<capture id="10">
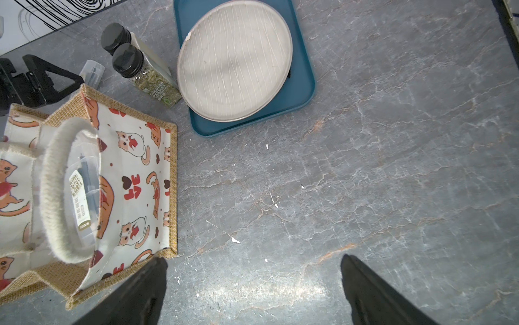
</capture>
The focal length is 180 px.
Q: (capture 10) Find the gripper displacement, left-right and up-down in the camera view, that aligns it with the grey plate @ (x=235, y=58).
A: 1.4 in to the left, then 3.8 in up
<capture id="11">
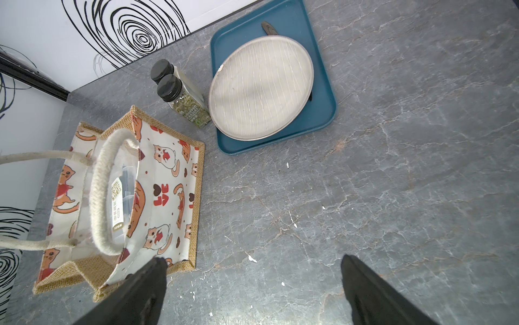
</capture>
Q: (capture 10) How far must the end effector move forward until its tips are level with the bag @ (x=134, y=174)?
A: 5.5 in
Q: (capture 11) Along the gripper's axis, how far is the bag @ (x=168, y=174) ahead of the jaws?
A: 6.8 in
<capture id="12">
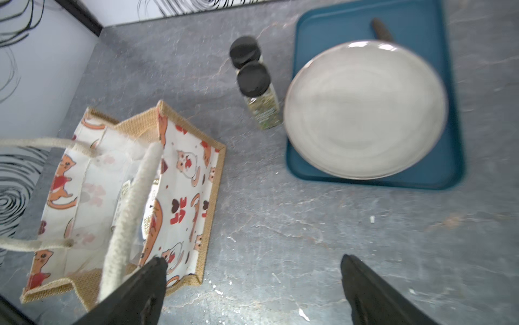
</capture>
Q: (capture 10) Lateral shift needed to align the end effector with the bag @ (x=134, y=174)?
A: 6.1 in to the left
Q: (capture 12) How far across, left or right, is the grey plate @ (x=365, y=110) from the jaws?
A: 6.5 in to the right
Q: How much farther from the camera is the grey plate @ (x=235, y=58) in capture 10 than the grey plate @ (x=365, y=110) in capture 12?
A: 1.9 in
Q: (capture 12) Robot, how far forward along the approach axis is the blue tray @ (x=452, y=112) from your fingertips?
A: 7.2 in
